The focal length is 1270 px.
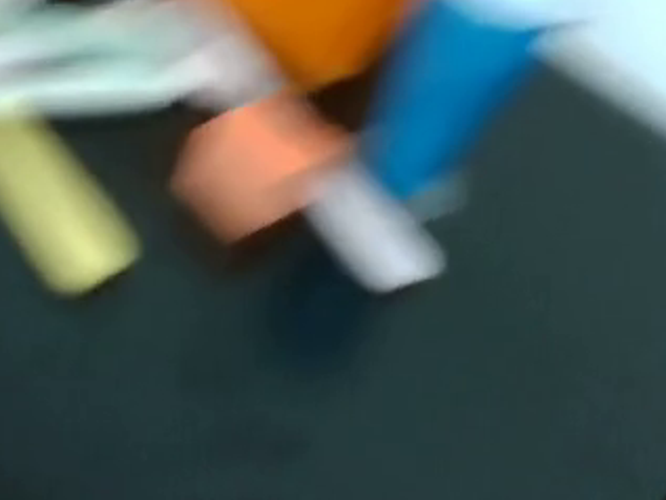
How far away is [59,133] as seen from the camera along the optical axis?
0.487 metres

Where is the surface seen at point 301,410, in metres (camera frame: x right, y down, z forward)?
(-0.011, 0.058, 0.456)

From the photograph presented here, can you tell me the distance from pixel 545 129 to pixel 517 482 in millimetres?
187

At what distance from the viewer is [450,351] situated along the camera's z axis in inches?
19.51

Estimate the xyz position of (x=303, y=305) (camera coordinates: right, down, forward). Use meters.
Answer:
(-0.011, 0.021, 0.483)

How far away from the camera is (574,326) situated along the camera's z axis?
20.66 inches

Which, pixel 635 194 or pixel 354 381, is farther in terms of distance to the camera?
pixel 635 194

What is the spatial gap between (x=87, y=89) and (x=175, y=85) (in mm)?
39

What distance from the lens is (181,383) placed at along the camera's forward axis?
0.444m

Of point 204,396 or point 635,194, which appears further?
point 635,194

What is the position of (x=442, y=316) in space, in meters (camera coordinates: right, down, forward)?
(0.043, 0.026, 0.505)

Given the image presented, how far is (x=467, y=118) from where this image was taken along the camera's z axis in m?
0.488

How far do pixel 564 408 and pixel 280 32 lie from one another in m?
0.195

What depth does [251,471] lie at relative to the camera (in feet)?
1.426

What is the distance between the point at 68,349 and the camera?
17.17 inches

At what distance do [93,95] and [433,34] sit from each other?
5.44 inches

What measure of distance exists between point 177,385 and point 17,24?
6.60 inches

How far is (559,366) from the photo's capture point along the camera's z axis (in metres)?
0.510

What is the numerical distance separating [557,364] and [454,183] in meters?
0.090

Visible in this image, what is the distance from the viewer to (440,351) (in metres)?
0.494
